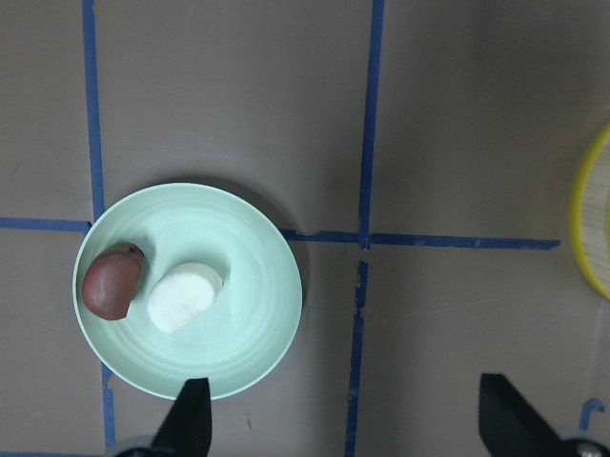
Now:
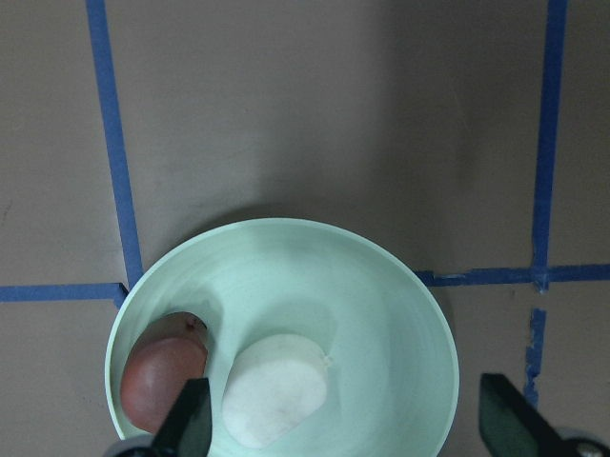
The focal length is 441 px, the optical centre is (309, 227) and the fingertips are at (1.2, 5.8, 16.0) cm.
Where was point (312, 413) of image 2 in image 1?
[204, 310]
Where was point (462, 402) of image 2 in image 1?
[314, 322]
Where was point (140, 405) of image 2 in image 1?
[94, 295]
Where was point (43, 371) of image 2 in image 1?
[29, 279]
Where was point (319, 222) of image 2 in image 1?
[220, 189]
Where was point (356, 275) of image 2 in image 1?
[244, 228]
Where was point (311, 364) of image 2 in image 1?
[205, 277]
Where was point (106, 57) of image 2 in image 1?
[93, 73]
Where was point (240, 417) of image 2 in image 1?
[158, 308]
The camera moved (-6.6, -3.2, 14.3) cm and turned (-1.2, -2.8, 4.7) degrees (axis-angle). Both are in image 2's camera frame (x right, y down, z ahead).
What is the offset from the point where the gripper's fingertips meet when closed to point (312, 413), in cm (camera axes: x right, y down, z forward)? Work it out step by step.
Same point in image 1: (204, 310)
Lens distortion: small
Without the rotation = (204, 310) rotated by (1.2, 2.8, -4.7) degrees = (234, 307)
Shift in y = 307 - 413 = -106 px
Pixels from centre = 307 - 227 = 80 px
Depth = (focal length * move down - pixels from centre * move ahead) / shift = (441 * (-3.2) - 80 * 14.3) / (-106) = (-1411.2 - 1144) / (-106) = -2555.2 / (-106) = 24.1 cm
Right of the camera = (x - centre x) * depth / focal length = (312 - 309) * 24.1 / 441 = 0.2 cm
Down from the camera = (y - centre y) * depth / focal length = (413 - 227) * 24.1 / 441 = 10.2 cm
From the fingertips = (right, down, depth) - fingertips = (0.2, 10.2, 24.1) - (1.2, 5.8, 16.0) = (-1.0, 4.4, 8.1) cm
Between the fingers? no
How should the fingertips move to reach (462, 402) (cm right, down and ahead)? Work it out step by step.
Same point in image 1: (314, 322)
Lens distortion: small
Without the rotation = (314, 322) rotated by (1.2, 2.8, -4.7) degrees = (343, 311)
Shift in x = 343 - 462 = -119 px
Pixels from centre = 343 - 309 = 34 px
Depth = (focal length * move right - pixels from centre * move ahead) / shift = (441 * (-6.6) - 34 * 14.3) / (-119) = (-2910.6 - 486.2) / (-119) = -3396.8 / (-119) = 28.5 cm
Right of the camera = (x - centre x) * depth / focal length = (462 - 309) * 28.5 / 441 = 9.9 cm
Down from the camera = (y - centre y) * depth / focal length = (402 - 227) * 28.5 / 441 = 11.3 cm
From the fingertips = (right, down, depth) - fingertips = (9.9, 11.3, 28.5) - (1.2, 5.8, 16.0) = (8.7, 5.5, 12.5) cm
Between the fingers? no
